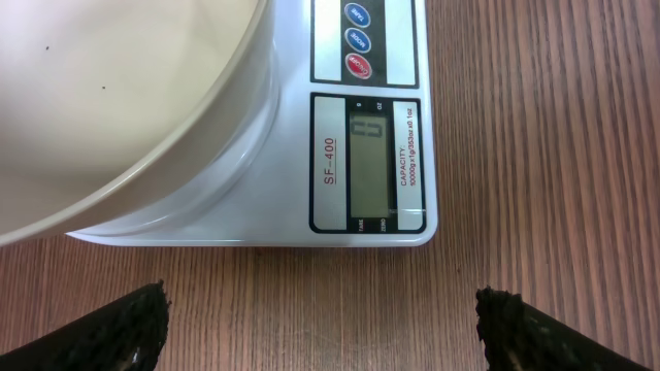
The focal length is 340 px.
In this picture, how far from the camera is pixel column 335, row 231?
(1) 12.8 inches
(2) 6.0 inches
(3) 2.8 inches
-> (2)
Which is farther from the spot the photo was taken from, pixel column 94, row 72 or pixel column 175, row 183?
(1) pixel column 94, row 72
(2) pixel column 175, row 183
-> (1)
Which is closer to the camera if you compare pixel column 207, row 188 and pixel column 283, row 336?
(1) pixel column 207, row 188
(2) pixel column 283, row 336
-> (1)
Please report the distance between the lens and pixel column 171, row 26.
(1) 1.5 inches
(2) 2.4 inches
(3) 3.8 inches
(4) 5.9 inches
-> (4)
